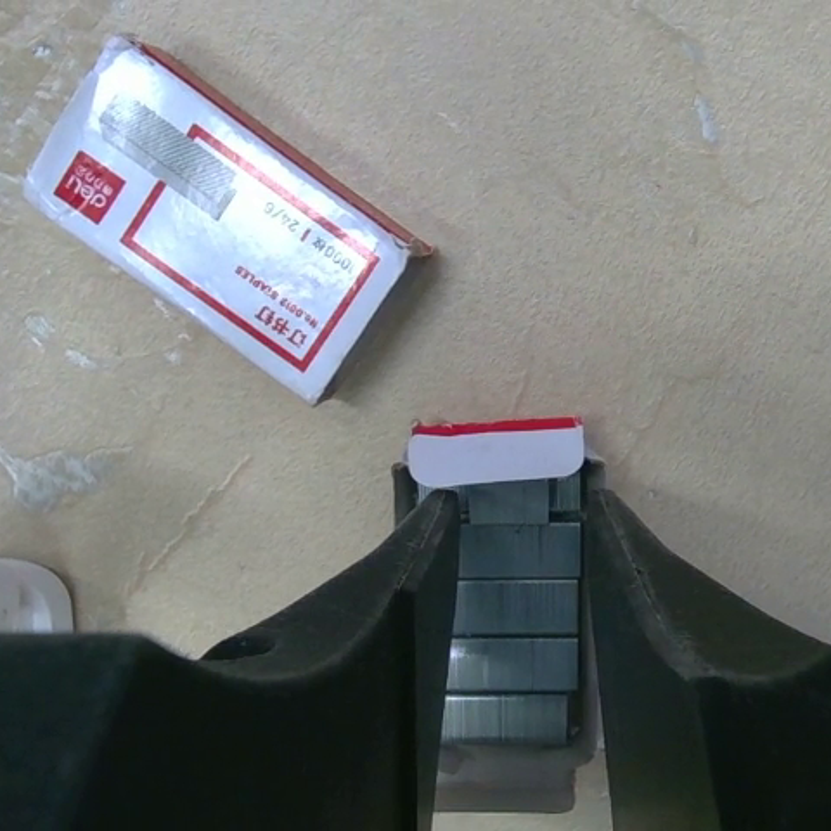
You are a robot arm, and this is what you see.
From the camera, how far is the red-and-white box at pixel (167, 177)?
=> 14.0 cm
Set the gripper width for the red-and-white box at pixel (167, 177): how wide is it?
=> 3.7 cm
